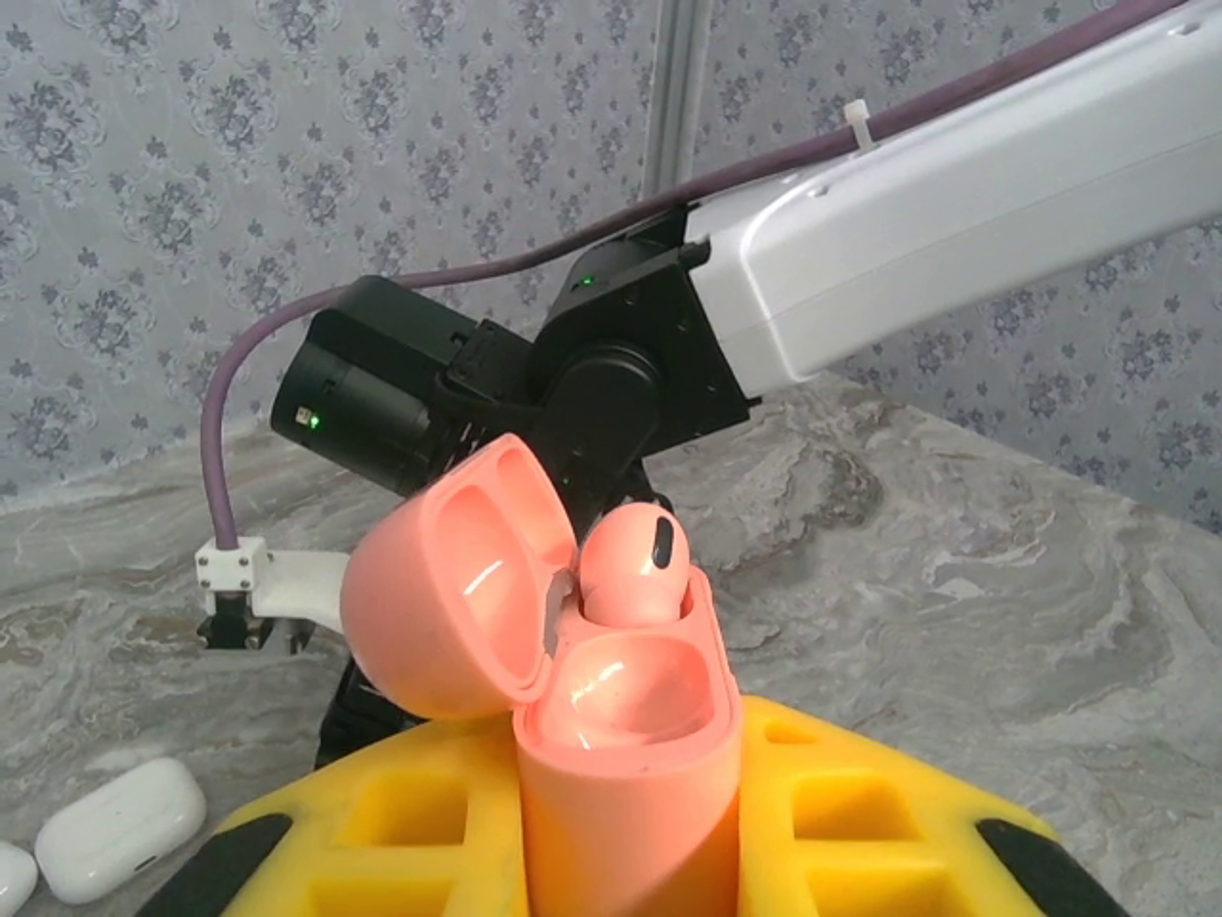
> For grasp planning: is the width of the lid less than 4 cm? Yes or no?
Yes
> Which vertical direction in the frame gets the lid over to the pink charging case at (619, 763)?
Down
